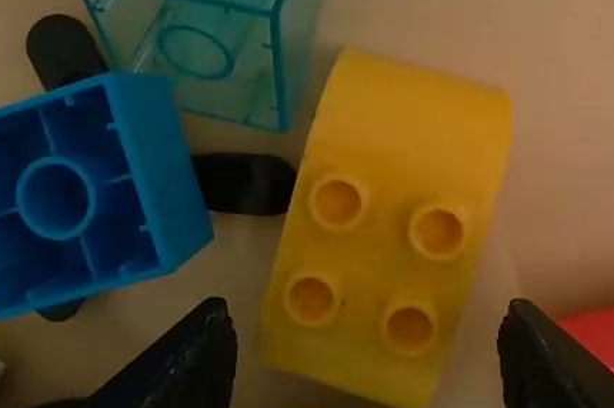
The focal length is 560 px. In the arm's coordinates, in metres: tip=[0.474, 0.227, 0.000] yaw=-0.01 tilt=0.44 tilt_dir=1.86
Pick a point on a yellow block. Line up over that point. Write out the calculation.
Yellow block: at (371, 253)
Where the gripper would land: (364, 330)
Error right in the image ≈ 0.002 m
Error up in the image ≈ 0.014 m
Image right, in the arm's axes = (cos(yaw), sin(yaw)) = (cos(-0.01), sin(-0.01)) = (1.000, -0.010)
Image up, in the arm's axes = (-sin(yaw), cos(yaw)) = (0.010, 1.000)
Move = error right × image right + error up × image up = 0.002 × (1.000, -0.010) + 0.014 × (0.010, 1.000) = (0.002, 0.014) m
Goal = tip + move = (0.474, 0.227) + (0.002, 0.014) = (0.476, 0.241) m
Distance to move = √(0.002² + 0.014²) = 0.014 m
Lined up before moving (within 0.02 m)? 0.014 < 0.02, so yes
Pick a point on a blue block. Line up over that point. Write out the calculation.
Blue block: at (84, 194)
Where the gripper would land: (364, 330)
Error right in the image ≈ -0.046 m
Error up in the image ≈ 0.024 m
Image right, in the arm's axes = (cos(yaw), sin(yaw)) = (cos(-0.01), sin(-0.01)) = (1.000, -0.010)
Image up, in the arm's axes = (-sin(yaw), cos(yaw)) = (0.010, 1.000)
Move = error right × image right + error up × image up = -0.046 × (1.000, -0.010) + 0.024 × (0.010, 1.000) = (-0.046, 0.024) m
Goal = tip + move = (0.474, 0.227) + (-0.046, 0.024) = (0.428, 0.251) m
Distance to move = √((-0.046)² + 0.024²) = 0.052 m
Lined up before moving (within 0.02 m)? 0.052 ≥ 0.02, so no
